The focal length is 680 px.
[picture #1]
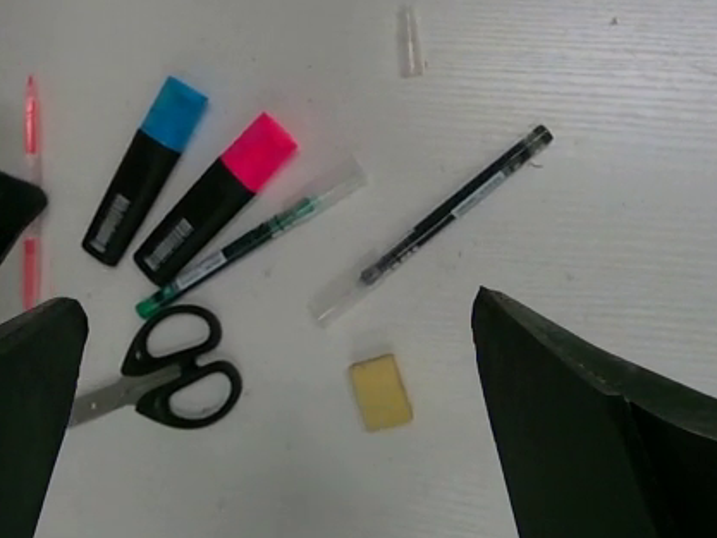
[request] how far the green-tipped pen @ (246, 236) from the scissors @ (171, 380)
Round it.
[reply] 9 centimeters
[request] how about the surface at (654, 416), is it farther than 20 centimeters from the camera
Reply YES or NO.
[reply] NO
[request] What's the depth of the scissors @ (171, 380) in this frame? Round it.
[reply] 36 centimeters
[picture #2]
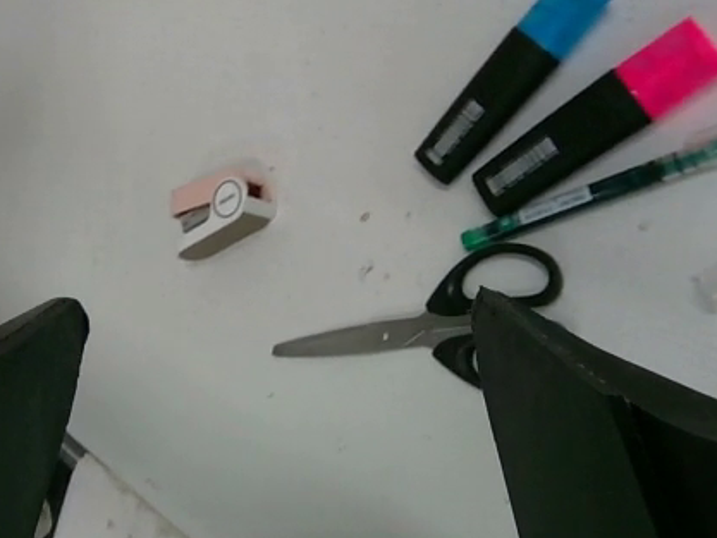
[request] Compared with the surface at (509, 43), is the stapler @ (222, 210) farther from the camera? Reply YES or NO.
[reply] YES
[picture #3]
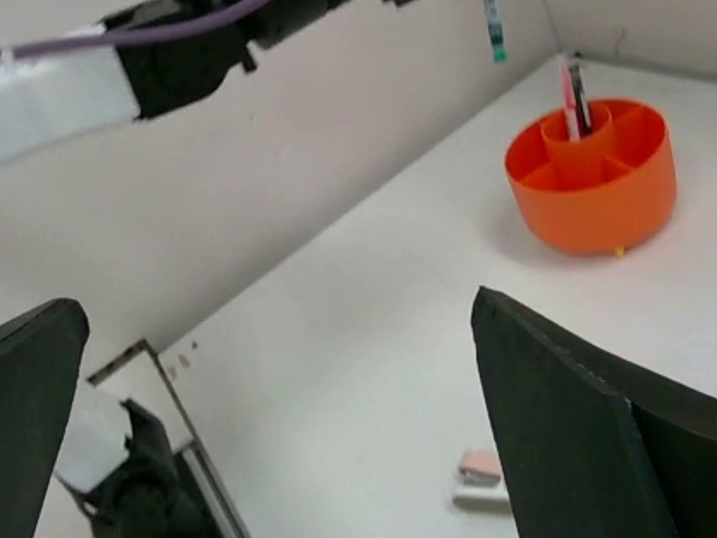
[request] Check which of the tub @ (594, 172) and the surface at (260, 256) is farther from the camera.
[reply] the surface at (260, 256)
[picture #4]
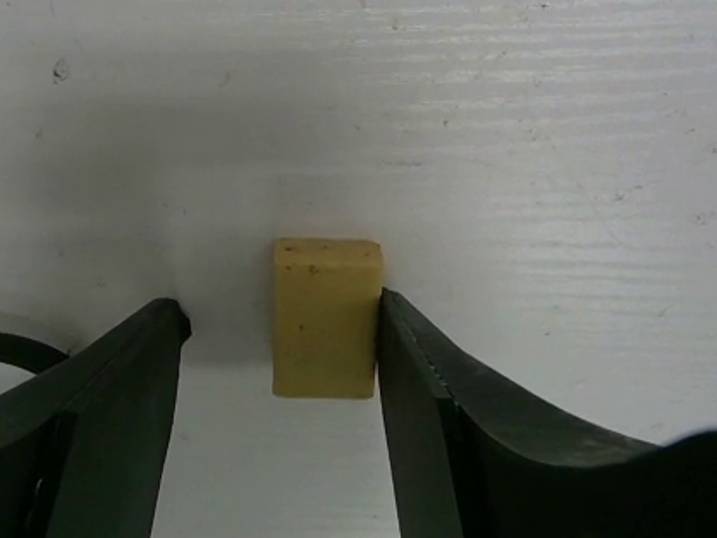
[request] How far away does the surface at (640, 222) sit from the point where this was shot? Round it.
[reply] 15 centimeters
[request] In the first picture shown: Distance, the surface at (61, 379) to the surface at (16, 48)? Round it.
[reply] 31 centimeters
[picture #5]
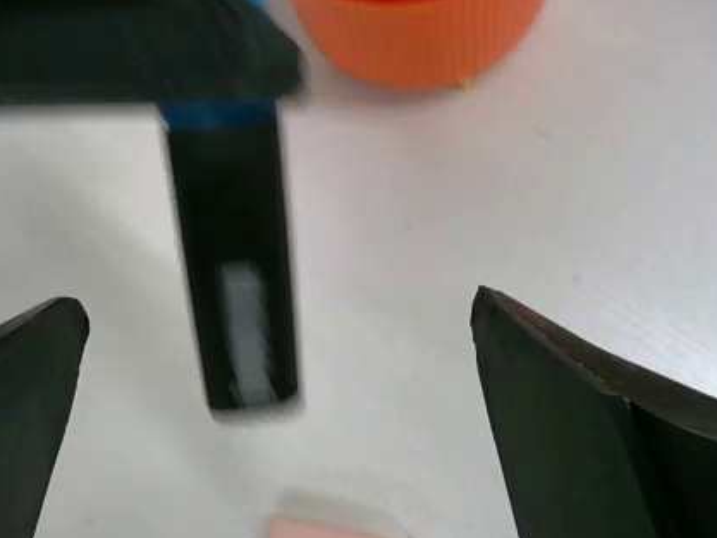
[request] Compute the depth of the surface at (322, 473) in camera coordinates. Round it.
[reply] 34 centimeters
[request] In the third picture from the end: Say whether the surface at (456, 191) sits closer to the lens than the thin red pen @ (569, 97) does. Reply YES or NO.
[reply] NO
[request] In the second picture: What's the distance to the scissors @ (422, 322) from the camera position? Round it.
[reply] 32 centimeters
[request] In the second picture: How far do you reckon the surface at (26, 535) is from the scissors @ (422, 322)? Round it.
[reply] 22 centimeters
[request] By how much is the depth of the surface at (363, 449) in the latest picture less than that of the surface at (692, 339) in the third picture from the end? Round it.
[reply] 24 centimeters
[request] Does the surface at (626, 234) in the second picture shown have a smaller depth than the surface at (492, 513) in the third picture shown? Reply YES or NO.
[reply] YES
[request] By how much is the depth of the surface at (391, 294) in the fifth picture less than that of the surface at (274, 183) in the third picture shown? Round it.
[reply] 52 centimeters
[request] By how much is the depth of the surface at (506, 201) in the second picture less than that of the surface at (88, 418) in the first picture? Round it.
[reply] 7 centimeters
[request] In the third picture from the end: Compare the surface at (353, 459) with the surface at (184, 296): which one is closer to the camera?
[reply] the surface at (353, 459)
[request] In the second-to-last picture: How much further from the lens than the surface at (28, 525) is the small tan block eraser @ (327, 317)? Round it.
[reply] 8 centimeters
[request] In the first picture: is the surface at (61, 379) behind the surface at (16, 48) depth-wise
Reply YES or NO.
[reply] NO
